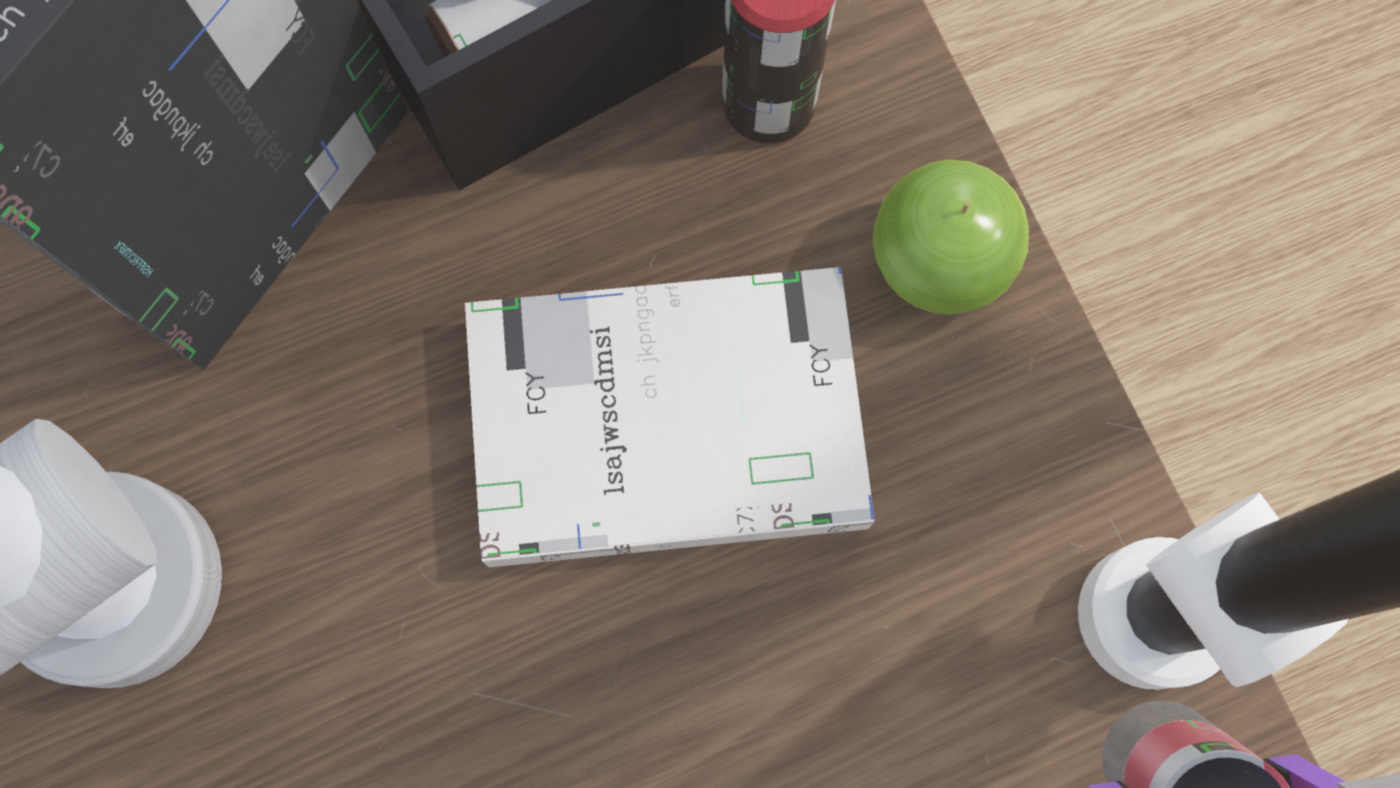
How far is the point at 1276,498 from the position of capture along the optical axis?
1.69m

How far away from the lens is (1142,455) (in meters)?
0.74

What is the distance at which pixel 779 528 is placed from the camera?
706 millimetres

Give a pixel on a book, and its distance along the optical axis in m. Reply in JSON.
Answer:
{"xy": [665, 417], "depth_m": 0.720}

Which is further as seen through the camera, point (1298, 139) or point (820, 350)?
point (1298, 139)

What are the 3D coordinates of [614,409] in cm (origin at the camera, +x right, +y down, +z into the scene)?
(-4.4, 0.8, 72.1)

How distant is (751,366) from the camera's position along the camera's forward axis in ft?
2.38

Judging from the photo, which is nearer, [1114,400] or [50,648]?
[50,648]

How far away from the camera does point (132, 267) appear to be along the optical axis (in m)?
0.63

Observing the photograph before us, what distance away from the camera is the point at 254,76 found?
0.63 meters

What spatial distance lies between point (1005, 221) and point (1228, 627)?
0.23 metres

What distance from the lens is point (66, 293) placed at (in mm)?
763

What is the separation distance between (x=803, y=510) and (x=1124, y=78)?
1.31 meters

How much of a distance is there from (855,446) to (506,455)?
0.585ft

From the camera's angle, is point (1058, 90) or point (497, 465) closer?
point (497, 465)

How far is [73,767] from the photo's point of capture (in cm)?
70.2

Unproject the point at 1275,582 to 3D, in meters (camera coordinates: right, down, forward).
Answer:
(0.214, 0.070, 0.521)

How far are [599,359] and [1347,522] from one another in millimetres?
378
